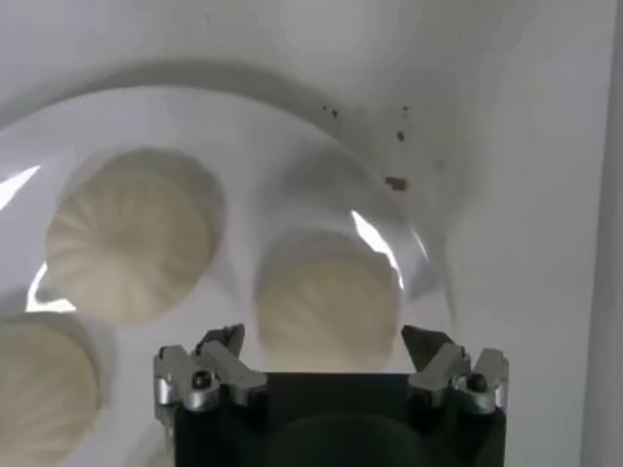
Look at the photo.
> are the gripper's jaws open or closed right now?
the jaws are open, with a wide gap between them.
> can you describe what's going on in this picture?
a black and silver gripper is reaching over a shiny white plate with several pale, pleated buns on it. the plate sits on a light-coloured surface with a few small reddish-brown specks near its edge.
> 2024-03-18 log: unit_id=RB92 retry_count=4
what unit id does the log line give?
it's RB92
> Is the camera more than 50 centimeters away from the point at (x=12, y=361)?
Nope.
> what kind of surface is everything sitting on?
it's a plain, whitish surface with a few small reddish-brown marks on it.
